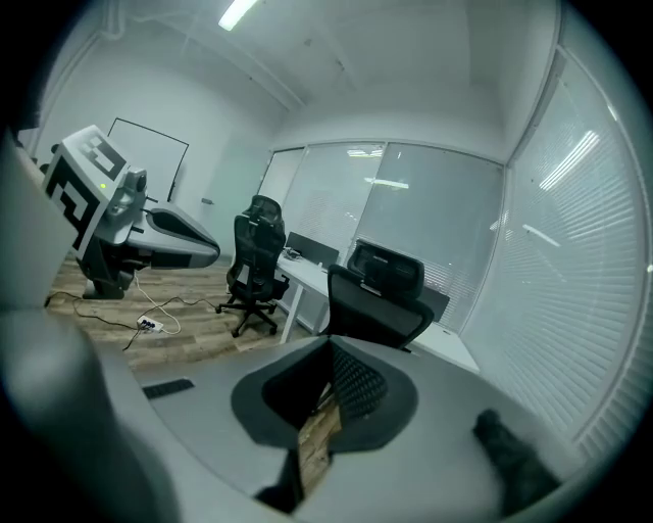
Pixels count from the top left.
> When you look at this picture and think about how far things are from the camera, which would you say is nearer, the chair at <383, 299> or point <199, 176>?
the chair at <383, 299>
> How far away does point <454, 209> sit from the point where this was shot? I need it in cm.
about 112.7 cm
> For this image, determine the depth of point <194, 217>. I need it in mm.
about 2104 mm
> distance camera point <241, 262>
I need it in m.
about 1.254 m
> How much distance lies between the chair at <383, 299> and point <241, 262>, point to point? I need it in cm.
about 119.5 cm
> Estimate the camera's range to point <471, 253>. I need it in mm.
about 1032 mm
